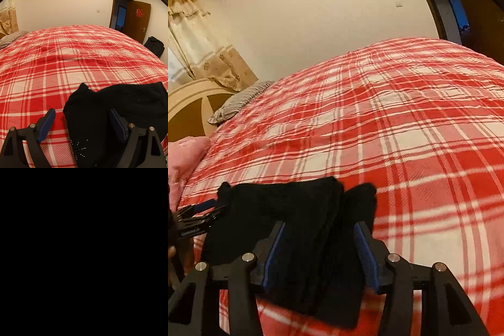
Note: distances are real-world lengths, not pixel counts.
The Euclidean distance from point 204,188 to point 367,77 measures 66.7 centimeters.
Along the camera's viewing axis, point 382,258 is 7.4 centimeters out.
The real-world distance between point 410,150 and point 301,117 is approximately 34.3 centimeters.
The z-distance from the camera to point 410,150 is 21.1 centimeters.
